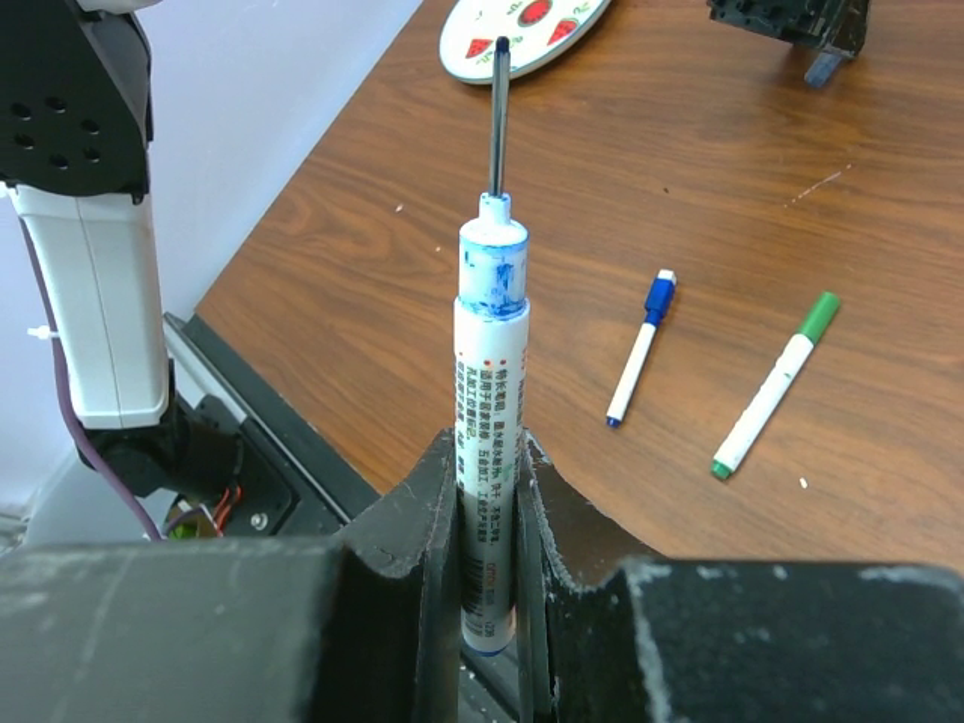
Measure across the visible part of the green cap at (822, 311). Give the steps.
Physical span ≈ 2.8 cm
Endpoints: (807, 336), (833, 295)
Span in pixels = √((833 − 807)² + (336 − 295)²) = 49 px
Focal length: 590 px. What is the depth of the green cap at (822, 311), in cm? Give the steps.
Depth = focal length × physical span ÷ span in pixels = 590 × 2.8 ÷ 49 = 33.7 cm
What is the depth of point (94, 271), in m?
0.33
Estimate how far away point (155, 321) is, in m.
0.37
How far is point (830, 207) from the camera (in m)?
0.36
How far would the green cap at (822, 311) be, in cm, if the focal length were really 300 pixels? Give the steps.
Depth = focal length × physical span ÷ span in pixels = 300 × 2.8 ÷ 49 = 17.1 cm
